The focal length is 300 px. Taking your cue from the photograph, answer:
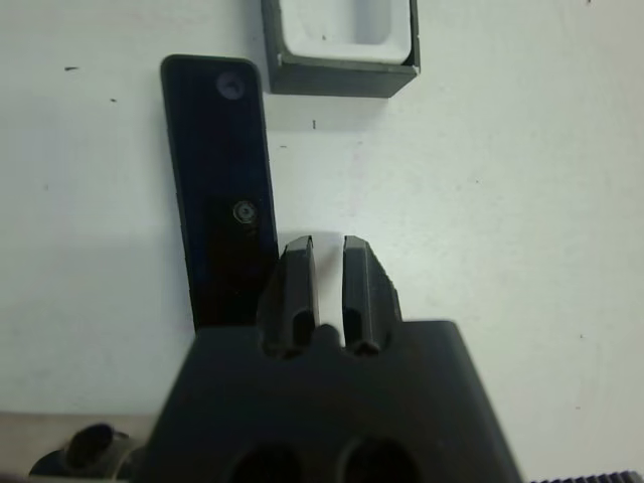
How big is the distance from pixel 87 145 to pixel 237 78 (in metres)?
0.052

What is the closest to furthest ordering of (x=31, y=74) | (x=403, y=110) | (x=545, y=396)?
(x=31, y=74)
(x=403, y=110)
(x=545, y=396)

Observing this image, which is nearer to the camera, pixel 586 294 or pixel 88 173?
pixel 88 173

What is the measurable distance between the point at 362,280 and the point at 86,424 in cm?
10.6

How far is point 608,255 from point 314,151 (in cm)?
18.4

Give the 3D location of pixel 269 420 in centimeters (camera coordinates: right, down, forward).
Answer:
(-1.0, 2.6, 4.7)

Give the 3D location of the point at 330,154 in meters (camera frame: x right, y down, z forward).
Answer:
(-0.001, -0.041, 0.117)

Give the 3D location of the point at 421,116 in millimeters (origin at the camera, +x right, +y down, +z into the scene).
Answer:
(38, -61, 127)

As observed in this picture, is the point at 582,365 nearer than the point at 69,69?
No

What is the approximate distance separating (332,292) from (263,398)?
0.237 feet

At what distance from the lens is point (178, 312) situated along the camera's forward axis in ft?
0.346

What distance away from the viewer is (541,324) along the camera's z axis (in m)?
0.162

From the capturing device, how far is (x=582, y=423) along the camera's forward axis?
7.23 inches

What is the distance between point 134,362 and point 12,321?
38 mm

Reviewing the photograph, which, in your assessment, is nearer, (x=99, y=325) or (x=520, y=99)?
(x=99, y=325)

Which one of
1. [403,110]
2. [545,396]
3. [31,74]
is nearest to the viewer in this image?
[31,74]

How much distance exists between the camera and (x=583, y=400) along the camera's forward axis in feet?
0.595

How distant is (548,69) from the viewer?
0.481 feet

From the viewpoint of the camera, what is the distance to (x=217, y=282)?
0.328 feet

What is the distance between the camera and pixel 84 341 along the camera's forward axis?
98mm

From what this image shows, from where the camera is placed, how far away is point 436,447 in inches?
1.72

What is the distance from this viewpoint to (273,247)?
4.11 inches

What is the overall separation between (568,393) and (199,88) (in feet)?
0.785
